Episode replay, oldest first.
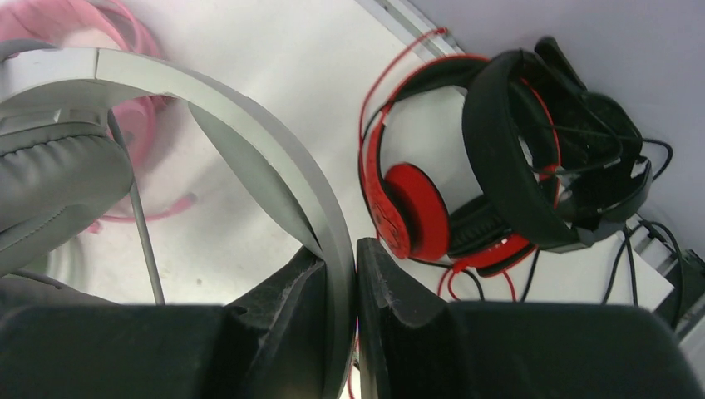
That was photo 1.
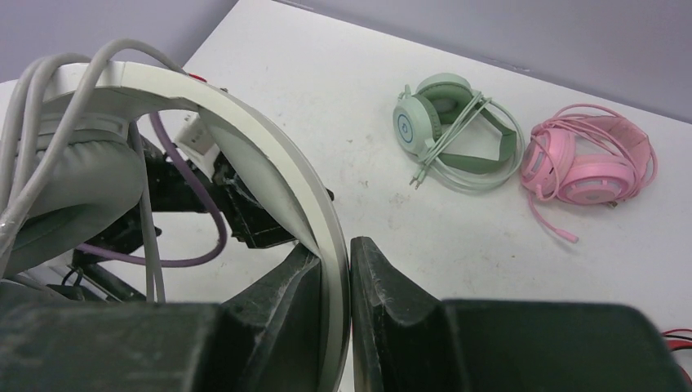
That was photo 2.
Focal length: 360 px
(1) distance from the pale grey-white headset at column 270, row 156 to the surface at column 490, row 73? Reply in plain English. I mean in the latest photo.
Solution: A straight line from the pale grey-white headset at column 270, row 156 to the surface at column 490, row 73 would be 0.718m long.
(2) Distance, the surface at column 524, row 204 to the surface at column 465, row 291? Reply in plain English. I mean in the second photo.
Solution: The distance of the surface at column 524, row 204 from the surface at column 465, row 291 is about 0.184m.
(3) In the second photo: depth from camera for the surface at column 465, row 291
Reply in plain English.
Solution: Looking through the camera, the surface at column 465, row 291 is about 0.546m away.
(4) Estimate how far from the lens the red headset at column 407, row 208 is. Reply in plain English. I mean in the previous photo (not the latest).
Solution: Measured from the camera, the red headset at column 407, row 208 is 0.275m away.
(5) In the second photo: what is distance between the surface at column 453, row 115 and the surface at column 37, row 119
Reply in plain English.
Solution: Straight-line distance, the surface at column 453, row 115 to the surface at column 37, row 119: 0.590m.
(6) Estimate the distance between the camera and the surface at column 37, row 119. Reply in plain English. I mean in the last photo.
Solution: The surface at column 37, row 119 is at a depth of 0.112m.
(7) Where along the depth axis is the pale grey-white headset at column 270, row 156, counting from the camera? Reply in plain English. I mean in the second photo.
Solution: By my estimate, the pale grey-white headset at column 270, row 156 is 0.110m from the camera.
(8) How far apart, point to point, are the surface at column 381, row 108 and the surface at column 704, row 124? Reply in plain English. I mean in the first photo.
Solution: The real-world distance between the surface at column 381, row 108 and the surface at column 704, row 124 is approximately 0.250m.
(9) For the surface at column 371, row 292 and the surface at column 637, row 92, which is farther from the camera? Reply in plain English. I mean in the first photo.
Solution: Comparing the surface at column 371, row 292 with the surface at column 637, row 92, the object at greater depth is the surface at column 637, row 92.
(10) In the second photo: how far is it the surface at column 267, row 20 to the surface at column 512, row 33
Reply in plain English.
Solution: The straight-line distance between the surface at column 267, row 20 and the surface at column 512, row 33 is 0.548m.
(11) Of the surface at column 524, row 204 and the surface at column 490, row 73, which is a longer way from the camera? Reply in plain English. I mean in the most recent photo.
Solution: Between the surface at column 524, row 204 and the surface at column 490, row 73, the greater distance from the camera belongs to the surface at column 490, row 73.
